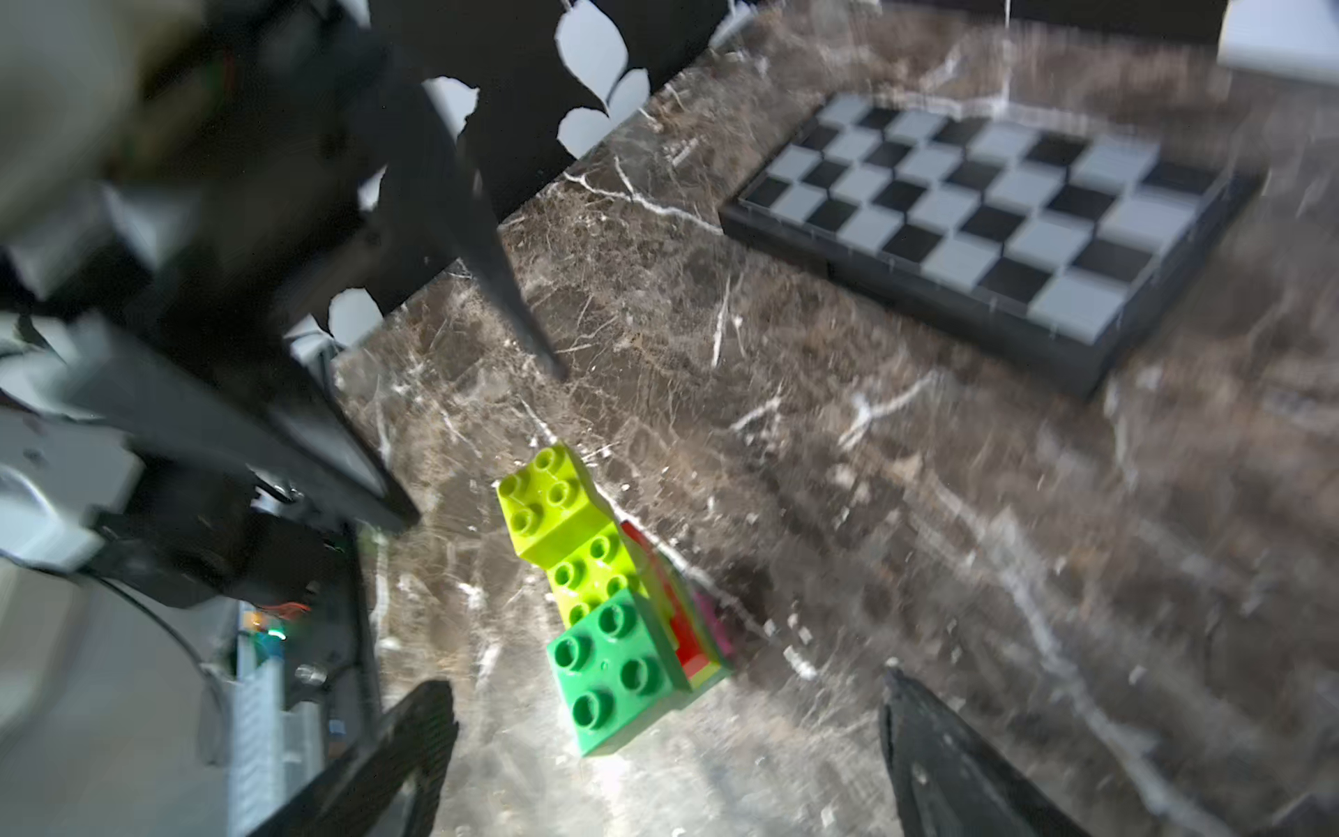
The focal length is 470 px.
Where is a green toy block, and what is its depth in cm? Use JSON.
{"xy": [611, 658], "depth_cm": 13.7}
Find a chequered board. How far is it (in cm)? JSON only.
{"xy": [1039, 222], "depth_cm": 27.9}
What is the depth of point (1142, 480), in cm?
23.0
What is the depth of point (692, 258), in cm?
41.9
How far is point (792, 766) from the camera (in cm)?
22.9
